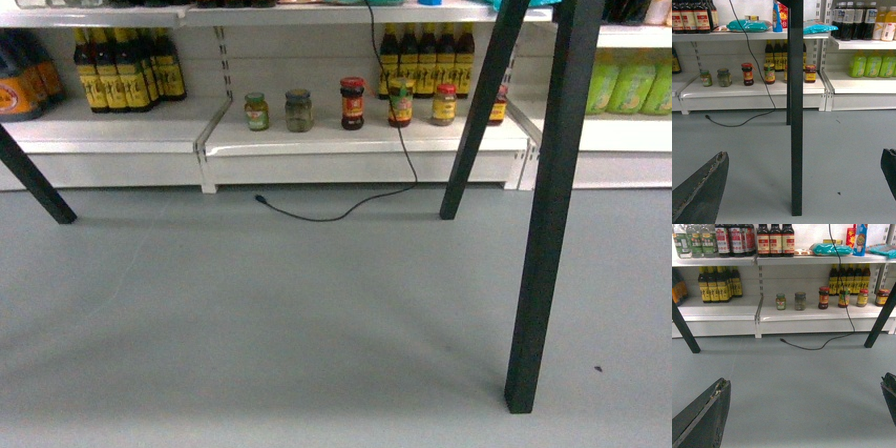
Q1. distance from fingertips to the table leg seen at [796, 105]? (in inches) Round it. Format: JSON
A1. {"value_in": 18}

